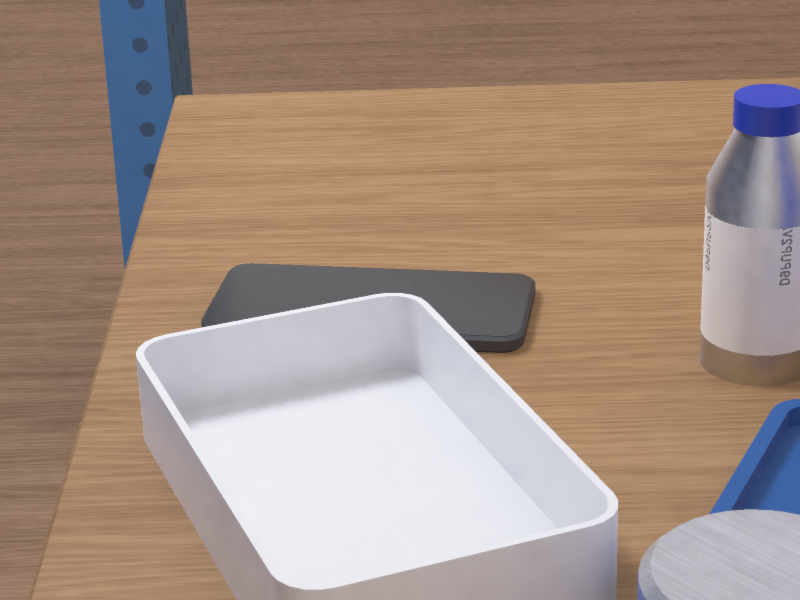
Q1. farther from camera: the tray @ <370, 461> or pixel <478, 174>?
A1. Pixel <478, 174>

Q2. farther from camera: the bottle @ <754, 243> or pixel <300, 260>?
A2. Pixel <300, 260>

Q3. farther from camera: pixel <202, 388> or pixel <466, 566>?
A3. Pixel <202, 388>

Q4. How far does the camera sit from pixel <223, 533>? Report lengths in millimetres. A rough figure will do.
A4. 735 millimeters

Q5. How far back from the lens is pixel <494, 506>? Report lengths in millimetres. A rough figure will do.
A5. 783 millimeters

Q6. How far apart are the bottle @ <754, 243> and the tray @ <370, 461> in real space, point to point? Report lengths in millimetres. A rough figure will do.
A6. 186 millimeters

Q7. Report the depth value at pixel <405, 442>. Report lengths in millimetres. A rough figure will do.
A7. 832 millimeters

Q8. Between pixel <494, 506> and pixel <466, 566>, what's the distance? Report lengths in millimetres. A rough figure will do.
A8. 99 millimeters

